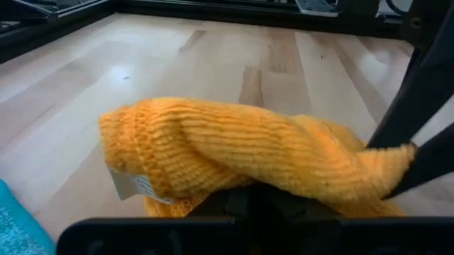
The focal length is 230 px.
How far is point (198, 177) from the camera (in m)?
0.070
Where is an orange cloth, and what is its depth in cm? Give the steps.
Location: (206, 146)
Edge pixels: (105, 157), (412, 157)
Size in the image = 412 - 105 = 307 px
Physical size ≈ 9.5 cm
Distance = focal length * physical size / size in the image = 230 * 9.5 / 307 = 7.1 cm
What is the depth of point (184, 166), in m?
0.069
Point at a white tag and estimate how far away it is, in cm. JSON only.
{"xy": [133, 184], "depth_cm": 8.0}
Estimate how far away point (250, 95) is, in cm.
17.9
